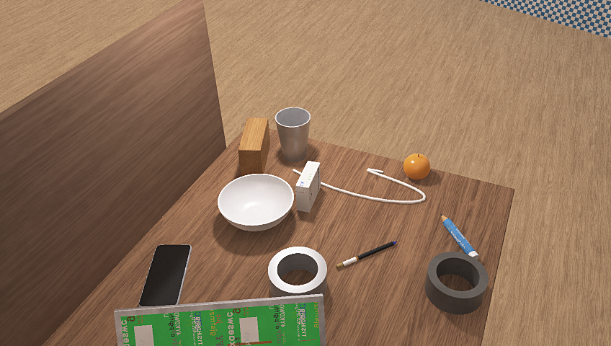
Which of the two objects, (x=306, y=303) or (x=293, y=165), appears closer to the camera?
(x=306, y=303)

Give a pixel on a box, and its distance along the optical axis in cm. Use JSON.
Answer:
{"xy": [308, 186], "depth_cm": 107.4}

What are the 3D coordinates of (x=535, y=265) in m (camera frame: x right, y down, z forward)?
(0.985, 0.396, 2.184)

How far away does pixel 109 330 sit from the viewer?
35.62 inches

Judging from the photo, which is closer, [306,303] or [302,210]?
[306,303]

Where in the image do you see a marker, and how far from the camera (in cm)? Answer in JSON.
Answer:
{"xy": [459, 237], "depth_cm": 102.6}

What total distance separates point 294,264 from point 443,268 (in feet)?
0.929

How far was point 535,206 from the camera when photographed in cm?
246.0

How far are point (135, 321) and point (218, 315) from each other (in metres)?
0.119

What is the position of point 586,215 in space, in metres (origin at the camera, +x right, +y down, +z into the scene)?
(1.326, 0.199, 2.405)

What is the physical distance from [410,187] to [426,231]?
13.4 cm

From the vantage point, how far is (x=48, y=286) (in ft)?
3.273

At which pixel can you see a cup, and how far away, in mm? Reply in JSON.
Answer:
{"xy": [293, 135], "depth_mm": 1190}

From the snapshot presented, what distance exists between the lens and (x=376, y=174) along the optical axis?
3.953 ft

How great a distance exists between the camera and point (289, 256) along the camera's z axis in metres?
0.968

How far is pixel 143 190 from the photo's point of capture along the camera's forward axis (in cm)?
119.7

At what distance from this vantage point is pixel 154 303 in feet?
3.074

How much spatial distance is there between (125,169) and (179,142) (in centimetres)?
19.0

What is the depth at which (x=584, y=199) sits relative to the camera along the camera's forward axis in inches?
97.95

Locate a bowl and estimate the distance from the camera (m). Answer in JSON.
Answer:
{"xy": [256, 202], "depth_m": 1.141}

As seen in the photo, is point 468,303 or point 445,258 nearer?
point 468,303
